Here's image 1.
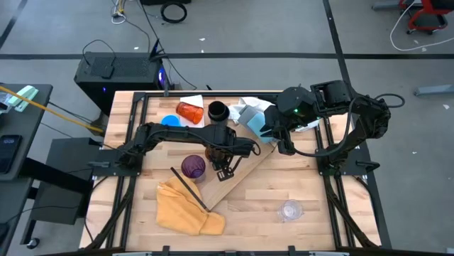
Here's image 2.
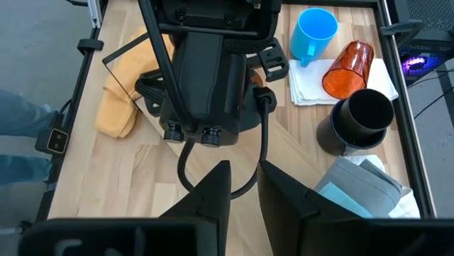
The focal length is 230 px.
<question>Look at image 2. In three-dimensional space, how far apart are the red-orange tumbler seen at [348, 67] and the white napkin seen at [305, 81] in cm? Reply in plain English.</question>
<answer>The direct distance between the red-orange tumbler seen at [348, 67] and the white napkin seen at [305, 81] works out to 9.7 centimetres.</answer>
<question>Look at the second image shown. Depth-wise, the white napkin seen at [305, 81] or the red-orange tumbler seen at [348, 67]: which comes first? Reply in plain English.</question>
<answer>Of the white napkin seen at [305, 81] and the red-orange tumbler seen at [348, 67], the camera is closer to the red-orange tumbler.</answer>
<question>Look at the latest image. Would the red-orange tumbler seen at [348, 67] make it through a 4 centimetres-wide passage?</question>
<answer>no</answer>
